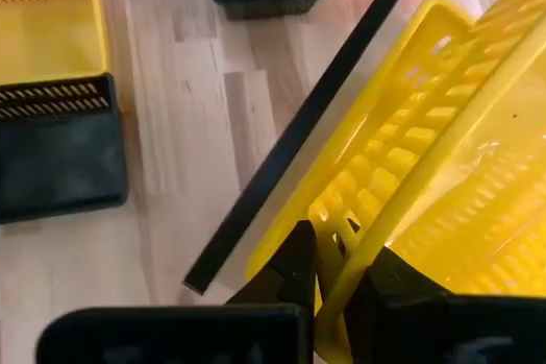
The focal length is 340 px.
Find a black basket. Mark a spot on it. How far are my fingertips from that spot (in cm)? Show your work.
Where the fingertips would meet: at (323, 233), depth ≈ 10.9 cm
Black basket: at (38, 151), depth ≈ 31.8 cm
Forward = object depth − fingertip depth = 31.8 − 10.9 = 20.9 cm
Right of the fingertips ≈ -25.1 cm
Down from the fingertips ≈ -4.1 cm
Straight-line distance = √(forward² + right² + down²) = √(20.9² + (-25.1)² + (-4.1)²) = 32.9 cm
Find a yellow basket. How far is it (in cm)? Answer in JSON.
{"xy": [466, 165], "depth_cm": 17.8}
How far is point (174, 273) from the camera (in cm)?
31.9
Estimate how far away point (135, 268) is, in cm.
31.5
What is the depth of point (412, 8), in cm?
39.6
